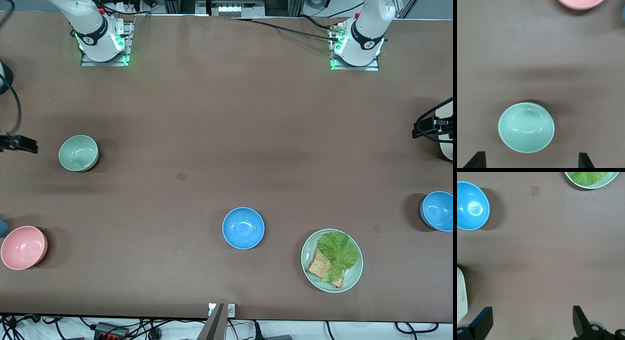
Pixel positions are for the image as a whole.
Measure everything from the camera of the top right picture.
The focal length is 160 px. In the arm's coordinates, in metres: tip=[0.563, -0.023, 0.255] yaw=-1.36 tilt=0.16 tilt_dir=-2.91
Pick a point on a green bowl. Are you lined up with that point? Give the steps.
Green bowl: at (526, 127)
Spot straight below the gripper: (538, 94)
Offset right in the image ≈ -0.033 m
Offset up in the image ≈ -0.089 m
Image right, in the arm's axes = (cos(yaw), sin(yaw)) = (cos(-1.36), sin(-1.36)) = (0.209, -0.978)
Image up, in the arm's axes = (-sin(yaw), cos(yaw)) = (0.978, 0.209)
Move = offset right × image right + offset up × image up = -0.033 × (0.209, -0.978) + (-0.089) × (0.978, 0.209) = (-0.094, 0.014) m
New position = tip + move = (0.563, -0.023) + (-0.094, 0.014) = (0.469, -0.009) m
Length of the move = √((-0.094)² + 0.014²) = 0.095 m
Lined up (within 0.02 m)? 0.095 ≥ 0.02, so no
